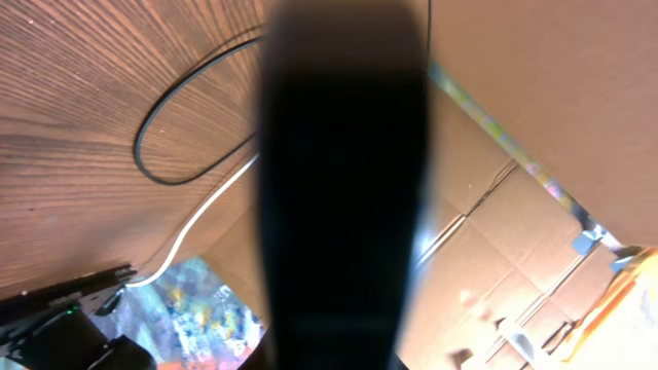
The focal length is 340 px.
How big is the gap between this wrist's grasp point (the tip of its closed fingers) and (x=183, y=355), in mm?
45

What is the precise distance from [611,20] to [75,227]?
28.06 inches

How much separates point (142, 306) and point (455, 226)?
0.903 metres

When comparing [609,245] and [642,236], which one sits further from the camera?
[609,245]

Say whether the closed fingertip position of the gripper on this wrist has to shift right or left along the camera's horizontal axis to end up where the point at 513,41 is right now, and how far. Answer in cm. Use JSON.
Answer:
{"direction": "right", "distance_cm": 34.7}

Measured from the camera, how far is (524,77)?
2.223 feet

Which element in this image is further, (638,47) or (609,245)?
(609,245)

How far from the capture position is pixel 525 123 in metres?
0.794

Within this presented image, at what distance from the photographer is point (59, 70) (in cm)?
18.6

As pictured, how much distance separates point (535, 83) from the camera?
2.193 ft

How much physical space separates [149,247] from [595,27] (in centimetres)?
75.5

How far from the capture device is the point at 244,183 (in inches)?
26.60

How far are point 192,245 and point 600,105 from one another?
843 mm

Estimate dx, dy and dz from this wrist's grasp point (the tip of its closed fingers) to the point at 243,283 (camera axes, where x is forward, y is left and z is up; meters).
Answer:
(0.833, 0.240, -0.237)

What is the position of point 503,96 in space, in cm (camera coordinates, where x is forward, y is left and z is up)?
(77.8, -40.6, 21.0)

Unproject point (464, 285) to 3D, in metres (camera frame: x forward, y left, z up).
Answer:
(0.916, -0.370, -0.274)

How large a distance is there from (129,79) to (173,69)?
3.6 cm

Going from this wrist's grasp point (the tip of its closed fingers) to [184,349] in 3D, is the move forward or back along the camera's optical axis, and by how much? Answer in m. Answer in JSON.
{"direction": "back", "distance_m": 0.035}

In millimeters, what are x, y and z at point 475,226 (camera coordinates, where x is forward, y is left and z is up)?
(912, -399, -112)

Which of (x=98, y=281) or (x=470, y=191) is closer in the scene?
(x=98, y=281)

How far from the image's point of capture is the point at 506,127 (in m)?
0.872

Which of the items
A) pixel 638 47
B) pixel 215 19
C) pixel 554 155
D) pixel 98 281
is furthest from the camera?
pixel 554 155

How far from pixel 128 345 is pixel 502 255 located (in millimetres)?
884

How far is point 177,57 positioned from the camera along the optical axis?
25.2 cm

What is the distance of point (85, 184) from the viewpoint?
0.925 feet

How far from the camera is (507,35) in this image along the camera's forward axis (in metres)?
0.623

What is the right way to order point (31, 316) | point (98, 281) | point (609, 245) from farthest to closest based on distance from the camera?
point (609, 245)
point (98, 281)
point (31, 316)
